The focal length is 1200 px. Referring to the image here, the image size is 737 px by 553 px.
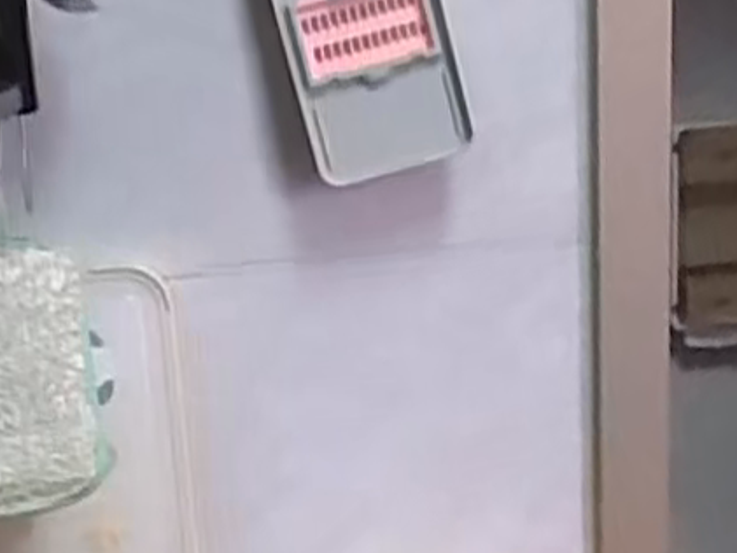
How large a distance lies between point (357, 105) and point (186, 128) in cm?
12.9

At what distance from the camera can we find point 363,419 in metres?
0.83

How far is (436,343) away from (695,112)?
1202 millimetres

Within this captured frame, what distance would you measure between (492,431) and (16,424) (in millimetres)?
354

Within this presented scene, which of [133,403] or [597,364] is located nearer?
[133,403]

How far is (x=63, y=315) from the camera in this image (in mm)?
626

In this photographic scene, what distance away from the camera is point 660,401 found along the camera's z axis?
0.97 m

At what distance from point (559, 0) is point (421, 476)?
0.37 m

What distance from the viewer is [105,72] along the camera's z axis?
74.9 centimetres

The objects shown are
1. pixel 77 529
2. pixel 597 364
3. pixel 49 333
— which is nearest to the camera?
pixel 49 333

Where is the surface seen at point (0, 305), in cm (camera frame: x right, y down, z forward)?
(-18.6, 1.5, 61.4)

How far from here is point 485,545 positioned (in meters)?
0.87

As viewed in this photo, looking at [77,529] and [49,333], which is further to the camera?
[77,529]

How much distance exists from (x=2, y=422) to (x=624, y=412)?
50.8 cm

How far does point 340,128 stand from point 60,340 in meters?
0.25

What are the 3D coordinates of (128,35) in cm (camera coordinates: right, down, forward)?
(-14.1, -14.2, 71.4)

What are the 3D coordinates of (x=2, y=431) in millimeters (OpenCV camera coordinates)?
(-186, 79, 615)

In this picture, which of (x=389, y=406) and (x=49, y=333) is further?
(x=389, y=406)

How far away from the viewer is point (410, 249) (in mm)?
799

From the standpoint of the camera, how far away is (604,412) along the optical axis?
91.3cm

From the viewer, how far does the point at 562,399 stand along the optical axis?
0.85 m

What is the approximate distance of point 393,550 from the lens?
2.817 feet

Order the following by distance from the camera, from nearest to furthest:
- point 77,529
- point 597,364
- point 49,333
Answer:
point 49,333
point 77,529
point 597,364
